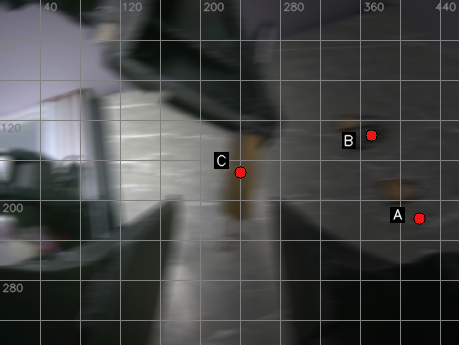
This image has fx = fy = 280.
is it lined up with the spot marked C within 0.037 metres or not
Yes
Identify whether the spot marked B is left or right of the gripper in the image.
Right
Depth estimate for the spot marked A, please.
Roughly 0.410 metres
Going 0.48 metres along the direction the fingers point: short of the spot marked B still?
No
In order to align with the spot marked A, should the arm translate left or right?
Right
